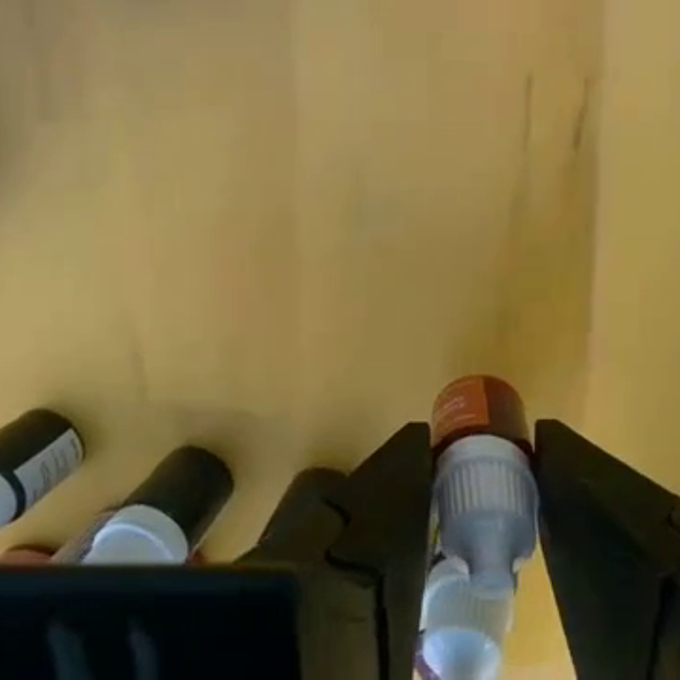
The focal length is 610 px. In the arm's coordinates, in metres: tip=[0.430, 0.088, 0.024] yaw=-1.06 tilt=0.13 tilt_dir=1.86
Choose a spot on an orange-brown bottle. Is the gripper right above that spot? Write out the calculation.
Orange-brown bottle: at (480, 471)
Where the gripper would land: (488, 452)
Gap right in the picture ≈ -0.001 m
Gap up in the picture ≈ 0.007 m, ignoring height (the point only appears below the landing spot because of the viewpoint)
Picture right, in the arm's axes = (cos(yaw), sin(yaw)) = (cos(-1.06), sin(-1.06)) = (0.489, -0.872)
Picture up, in the arm's axes = (-sin(yaw), cos(yaw)) = (0.872, 0.489)
Move = gap right × picture right + gap up × picture up = -0.001 × (0.489, -0.872) + 0.007 × (0.872, 0.489) = (0.006, 0.004) m
Target = tip + move = (0.430, 0.088) + (0.006, 0.004) = (0.436, 0.092) m
Distance to move = √(0.006² + 0.004²) = 0.007 m
Lined up (within 0.02 m)? 0.007 < 0.02, so yes
